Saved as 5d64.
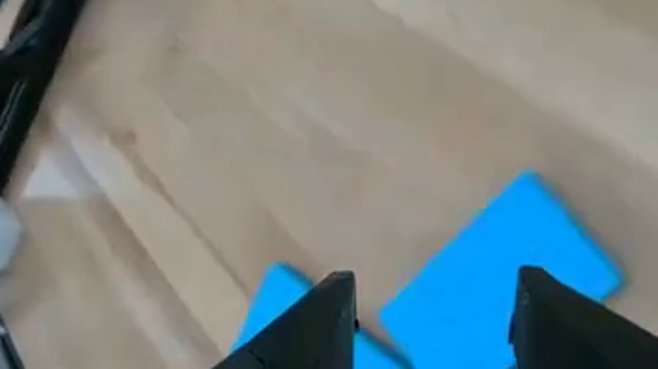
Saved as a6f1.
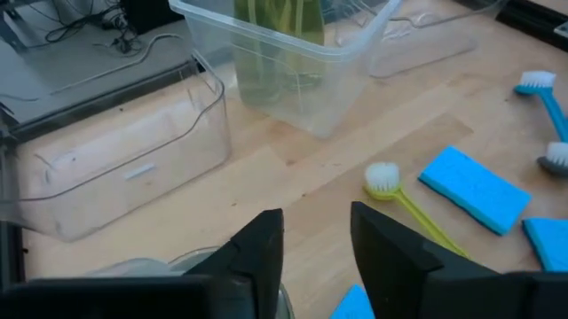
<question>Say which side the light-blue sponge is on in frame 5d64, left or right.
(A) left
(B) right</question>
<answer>(B)</answer>
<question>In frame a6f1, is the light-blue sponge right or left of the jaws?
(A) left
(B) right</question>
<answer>(B)</answer>
